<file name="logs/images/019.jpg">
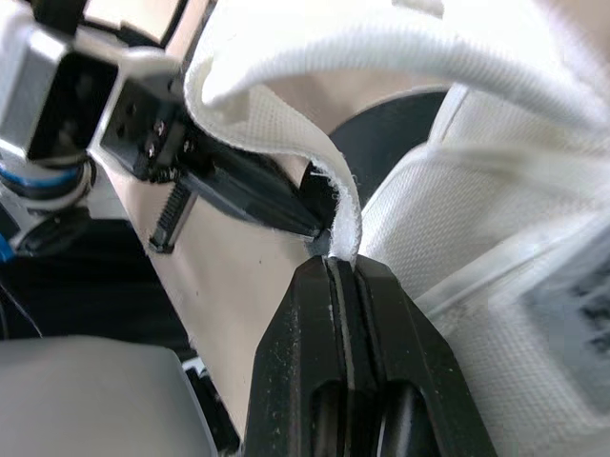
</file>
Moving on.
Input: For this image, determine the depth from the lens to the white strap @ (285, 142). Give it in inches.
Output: The depth is 3.0 inches.
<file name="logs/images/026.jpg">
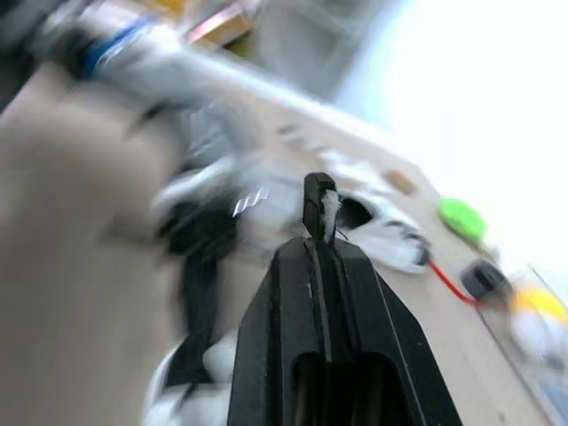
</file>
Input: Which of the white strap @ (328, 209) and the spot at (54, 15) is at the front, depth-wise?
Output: Pretty sure it's the white strap @ (328, 209).
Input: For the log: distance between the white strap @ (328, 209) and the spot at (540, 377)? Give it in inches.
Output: The distance is about 18.9 inches.
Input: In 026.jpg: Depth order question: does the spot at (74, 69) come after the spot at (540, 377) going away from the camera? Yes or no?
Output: No.
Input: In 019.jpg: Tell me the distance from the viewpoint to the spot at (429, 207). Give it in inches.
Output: Its depth is about 4.1 inches.
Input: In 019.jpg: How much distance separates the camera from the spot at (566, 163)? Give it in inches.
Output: Maybe 3.1 inches.
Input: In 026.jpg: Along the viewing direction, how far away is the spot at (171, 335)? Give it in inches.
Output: Maybe 9.3 inches.
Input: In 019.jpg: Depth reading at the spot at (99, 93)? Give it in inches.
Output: 5.5 inches.
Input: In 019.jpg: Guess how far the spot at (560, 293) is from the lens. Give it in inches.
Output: The depth is 2.7 inches.
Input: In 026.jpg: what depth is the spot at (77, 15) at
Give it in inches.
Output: 10.1 inches or so.
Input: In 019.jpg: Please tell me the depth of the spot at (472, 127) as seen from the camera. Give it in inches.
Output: Somewhere near 3.9 inches.
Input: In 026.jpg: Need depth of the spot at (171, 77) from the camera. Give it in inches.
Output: About 10.2 inches from the camera.
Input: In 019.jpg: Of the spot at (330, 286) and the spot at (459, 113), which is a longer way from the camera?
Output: The spot at (459, 113) is more distant.
